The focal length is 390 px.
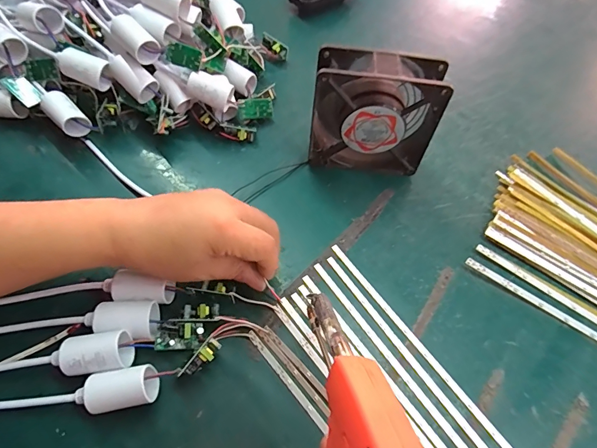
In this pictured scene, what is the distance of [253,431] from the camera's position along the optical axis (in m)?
0.28

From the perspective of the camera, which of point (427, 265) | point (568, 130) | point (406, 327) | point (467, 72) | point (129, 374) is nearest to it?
point (129, 374)

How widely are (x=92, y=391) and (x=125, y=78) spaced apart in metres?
0.30

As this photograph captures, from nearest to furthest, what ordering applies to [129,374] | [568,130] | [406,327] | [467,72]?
[129,374] < [406,327] < [568,130] < [467,72]

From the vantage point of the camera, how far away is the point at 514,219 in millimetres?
388

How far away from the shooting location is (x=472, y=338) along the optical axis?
0.33m

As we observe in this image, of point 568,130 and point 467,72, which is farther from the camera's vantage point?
point 467,72

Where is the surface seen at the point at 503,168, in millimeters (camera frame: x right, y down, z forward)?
(239, -65, 443)

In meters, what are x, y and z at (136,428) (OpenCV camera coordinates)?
(-0.118, 0.150, 0.283)

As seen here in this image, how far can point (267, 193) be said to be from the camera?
1.319ft

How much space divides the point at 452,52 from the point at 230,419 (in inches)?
21.56

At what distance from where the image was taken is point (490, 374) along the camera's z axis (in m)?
0.31

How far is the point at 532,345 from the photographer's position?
33.0 centimetres

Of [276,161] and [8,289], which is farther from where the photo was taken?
[276,161]

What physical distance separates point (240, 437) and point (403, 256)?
21.1cm

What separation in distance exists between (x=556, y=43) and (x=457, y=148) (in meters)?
0.29

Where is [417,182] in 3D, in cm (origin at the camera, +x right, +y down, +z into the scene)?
(13.1, -4.5, 42.2)

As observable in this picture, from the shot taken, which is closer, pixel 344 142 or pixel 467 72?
pixel 344 142

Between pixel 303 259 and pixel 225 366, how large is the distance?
11.6 cm

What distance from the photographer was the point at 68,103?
41.2 centimetres

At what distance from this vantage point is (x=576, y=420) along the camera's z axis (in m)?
0.30

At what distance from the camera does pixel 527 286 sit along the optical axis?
358mm

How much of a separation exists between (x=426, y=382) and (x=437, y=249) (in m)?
0.13
